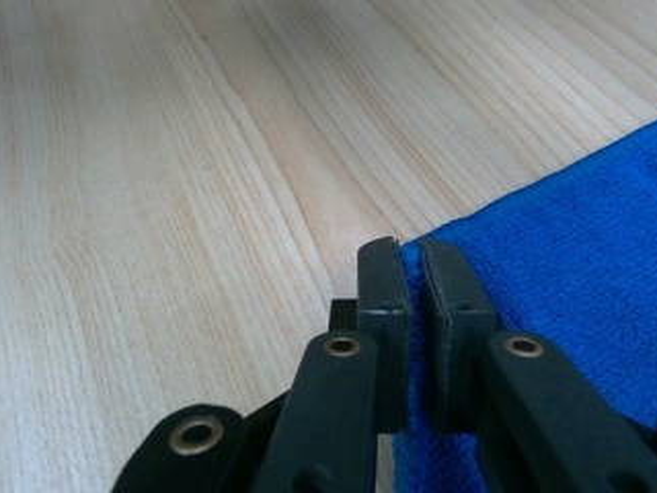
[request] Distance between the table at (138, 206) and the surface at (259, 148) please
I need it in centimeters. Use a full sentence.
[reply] The 3D distance between the table at (138, 206) and the surface at (259, 148) comes to 4.0 cm.
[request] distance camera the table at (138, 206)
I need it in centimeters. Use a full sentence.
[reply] The estimated depth of the table at (138, 206) from the camera is 13.8 cm.
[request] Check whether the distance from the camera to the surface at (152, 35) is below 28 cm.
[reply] Yes
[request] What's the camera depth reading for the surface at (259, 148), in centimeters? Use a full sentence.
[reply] The range from the camera to the surface at (259, 148) is 14.6 cm.
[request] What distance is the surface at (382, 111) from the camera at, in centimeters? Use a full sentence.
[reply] The surface at (382, 111) is at a depth of 15.0 cm.
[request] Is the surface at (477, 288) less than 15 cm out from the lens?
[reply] Yes
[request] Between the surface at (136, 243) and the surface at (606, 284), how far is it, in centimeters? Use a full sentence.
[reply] The estimated distance from the surface at (136, 243) to the surface at (606, 284) is 12.1 cm.
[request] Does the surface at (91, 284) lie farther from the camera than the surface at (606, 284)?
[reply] Yes
